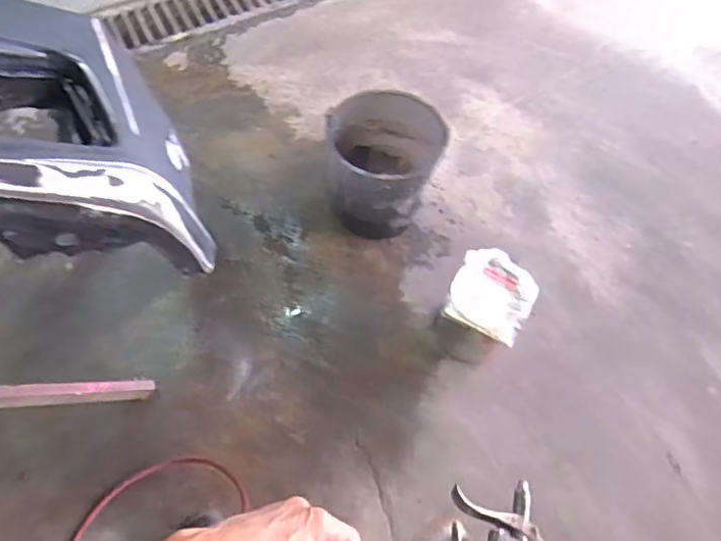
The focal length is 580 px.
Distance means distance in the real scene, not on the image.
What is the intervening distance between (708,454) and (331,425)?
849 millimetres

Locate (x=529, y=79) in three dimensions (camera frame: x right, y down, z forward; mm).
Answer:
(564, -641, 2000)

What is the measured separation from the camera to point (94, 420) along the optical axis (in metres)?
1.30

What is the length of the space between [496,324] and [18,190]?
972 mm

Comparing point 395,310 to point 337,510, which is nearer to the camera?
point 337,510

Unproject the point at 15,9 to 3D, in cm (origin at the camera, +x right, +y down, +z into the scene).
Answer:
(-59.7, -45.2, 96.5)

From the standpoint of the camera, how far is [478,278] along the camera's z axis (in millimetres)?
1364

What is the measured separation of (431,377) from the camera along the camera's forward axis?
144.5 cm

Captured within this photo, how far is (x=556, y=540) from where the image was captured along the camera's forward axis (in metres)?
1.25

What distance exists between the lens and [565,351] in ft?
5.01

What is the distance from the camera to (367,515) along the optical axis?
1256 millimetres

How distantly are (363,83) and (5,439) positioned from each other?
1.44 meters

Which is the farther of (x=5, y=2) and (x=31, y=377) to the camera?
(x=31, y=377)

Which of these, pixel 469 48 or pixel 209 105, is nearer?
pixel 209 105

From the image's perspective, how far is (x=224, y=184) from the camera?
67.72 inches

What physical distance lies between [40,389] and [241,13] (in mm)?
1611

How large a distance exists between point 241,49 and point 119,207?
1466mm

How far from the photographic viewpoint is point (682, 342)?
153.2 centimetres

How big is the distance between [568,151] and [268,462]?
1.26 meters

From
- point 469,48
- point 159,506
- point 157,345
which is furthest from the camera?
point 469,48

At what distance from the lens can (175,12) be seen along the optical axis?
218.6cm

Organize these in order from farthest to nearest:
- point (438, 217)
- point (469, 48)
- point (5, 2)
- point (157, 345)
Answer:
point (469, 48)
point (438, 217)
point (157, 345)
point (5, 2)

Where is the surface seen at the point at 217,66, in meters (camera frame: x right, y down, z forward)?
(-0.500, -0.712, 2.002)
